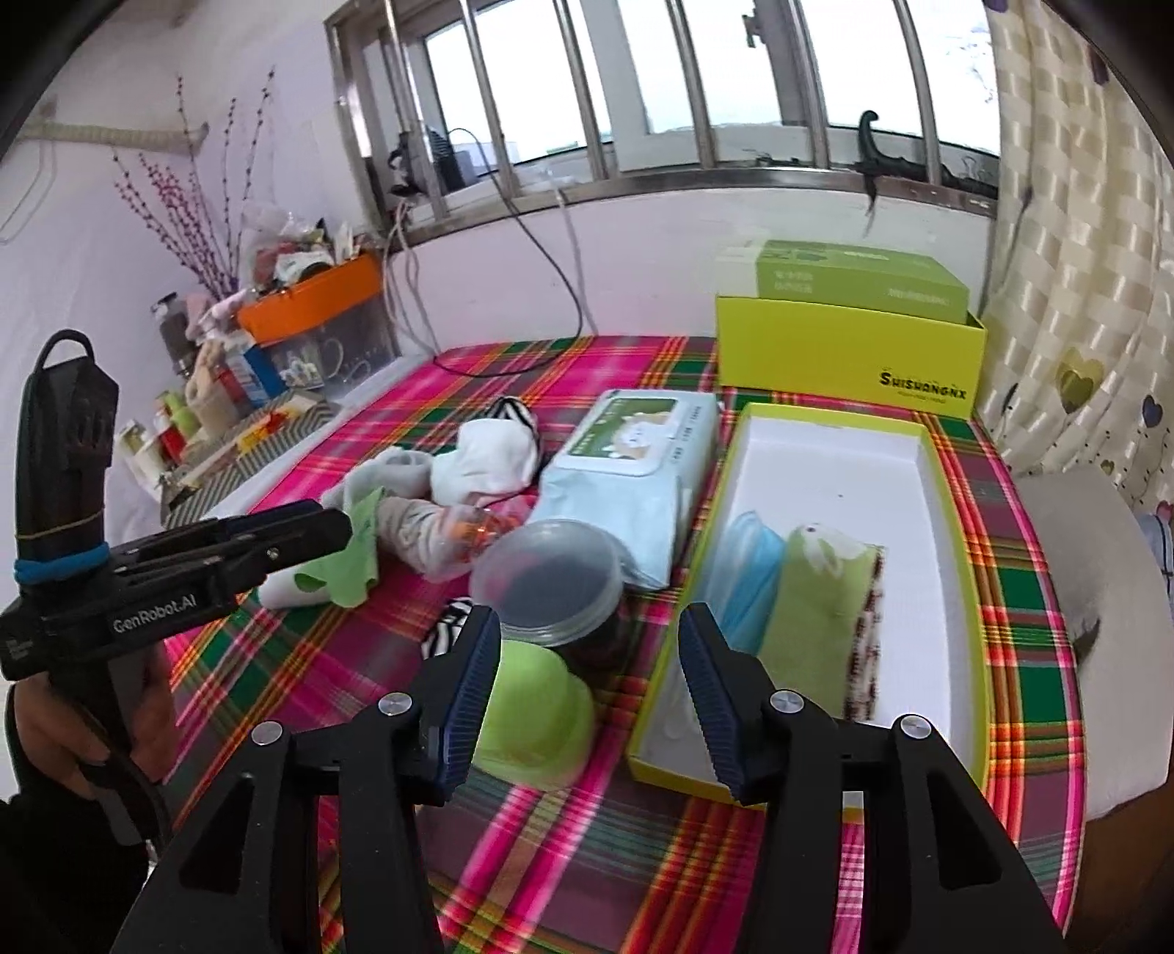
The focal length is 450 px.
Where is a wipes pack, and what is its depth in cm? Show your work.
Location: (629, 472)
Edges: (559, 450), (698, 499)
Span in the image = sqrt((698 - 559)^2 + (499 - 450)^2) = 147 px
True span ≈ 8.5 cm
Depth = focal length * true span / span in the image = 450 * 8.5 / 147 = 26.0 cm
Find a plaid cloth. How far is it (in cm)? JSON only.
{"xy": [613, 862], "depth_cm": 14.3}
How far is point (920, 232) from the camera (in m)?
0.341
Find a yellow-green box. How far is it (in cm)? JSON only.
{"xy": [841, 352], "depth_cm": 35.2}
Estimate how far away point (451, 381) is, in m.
0.594
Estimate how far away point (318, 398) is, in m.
0.647
